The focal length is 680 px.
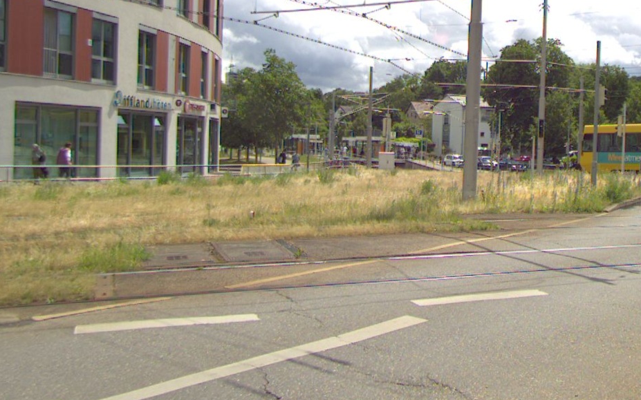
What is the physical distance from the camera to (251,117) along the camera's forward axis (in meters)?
44.9

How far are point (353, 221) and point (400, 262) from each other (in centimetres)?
388

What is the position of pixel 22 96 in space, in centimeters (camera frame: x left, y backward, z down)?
(1122, -2729, -384)

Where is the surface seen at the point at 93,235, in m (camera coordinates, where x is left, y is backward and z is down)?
(3.27, -10.47, 0.48)

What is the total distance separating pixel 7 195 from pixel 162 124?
60.1 feet

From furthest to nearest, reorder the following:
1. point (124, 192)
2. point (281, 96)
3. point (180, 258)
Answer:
point (281, 96)
point (124, 192)
point (180, 258)

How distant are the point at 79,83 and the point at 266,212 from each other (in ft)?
63.1

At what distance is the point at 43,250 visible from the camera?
31.0 feet

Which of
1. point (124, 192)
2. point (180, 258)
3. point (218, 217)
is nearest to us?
point (180, 258)

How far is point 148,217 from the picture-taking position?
1352 centimetres

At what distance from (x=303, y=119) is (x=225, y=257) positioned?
37020 mm

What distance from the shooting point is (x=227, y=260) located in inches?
347

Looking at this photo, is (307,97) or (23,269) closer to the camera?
(23,269)

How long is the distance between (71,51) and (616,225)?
78.5 ft

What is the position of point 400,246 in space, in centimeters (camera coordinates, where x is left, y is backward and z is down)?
(-116, -972, 64)

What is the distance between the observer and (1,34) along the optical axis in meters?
26.4

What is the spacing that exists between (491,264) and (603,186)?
10139mm

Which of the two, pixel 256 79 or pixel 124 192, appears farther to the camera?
pixel 256 79

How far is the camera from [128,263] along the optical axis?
8717 millimetres

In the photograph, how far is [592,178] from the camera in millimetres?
19911

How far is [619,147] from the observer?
1439 inches

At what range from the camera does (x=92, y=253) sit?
8913 millimetres

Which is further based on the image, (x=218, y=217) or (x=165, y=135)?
(x=165, y=135)
